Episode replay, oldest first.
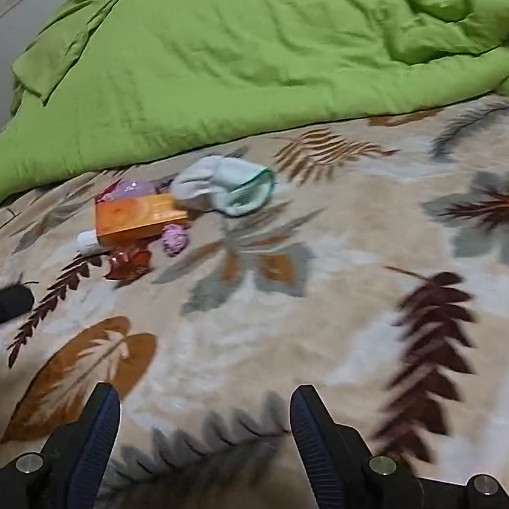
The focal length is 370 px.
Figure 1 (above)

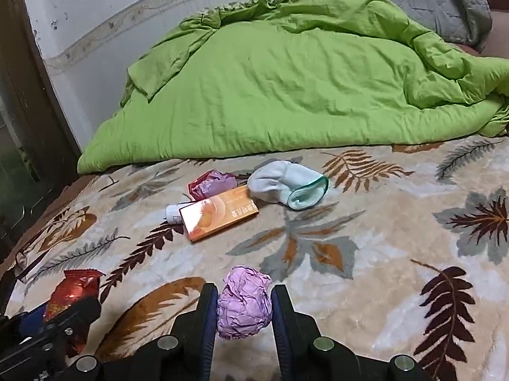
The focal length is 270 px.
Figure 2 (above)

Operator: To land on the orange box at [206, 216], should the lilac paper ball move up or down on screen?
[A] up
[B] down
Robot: [A]
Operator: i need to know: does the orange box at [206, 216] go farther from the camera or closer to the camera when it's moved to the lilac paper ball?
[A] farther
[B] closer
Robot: [B]
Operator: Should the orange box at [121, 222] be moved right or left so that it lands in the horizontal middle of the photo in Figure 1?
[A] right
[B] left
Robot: [A]
